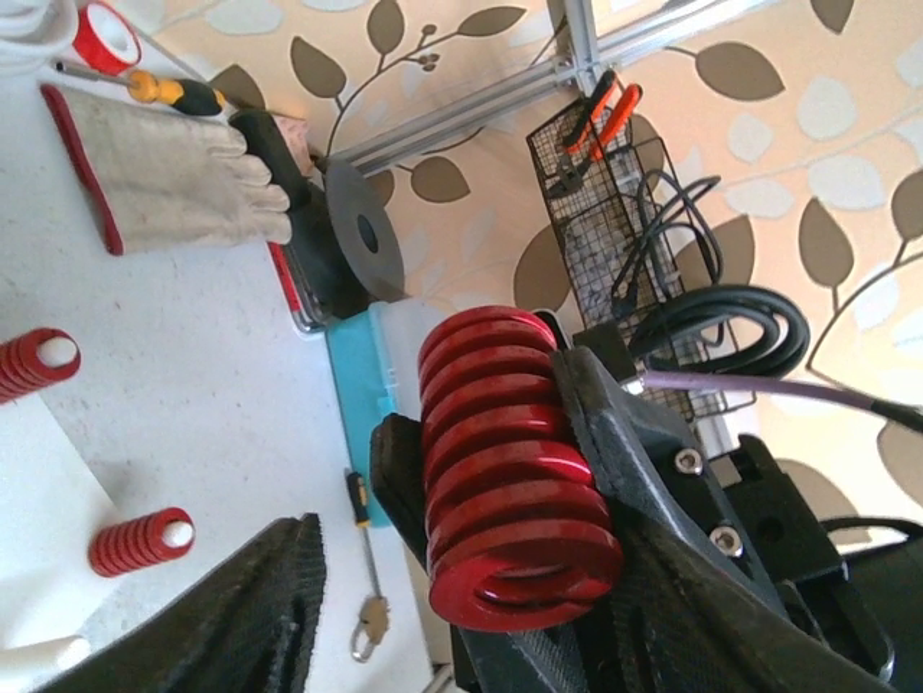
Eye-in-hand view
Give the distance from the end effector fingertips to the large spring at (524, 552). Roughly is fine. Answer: 2 centimeters.
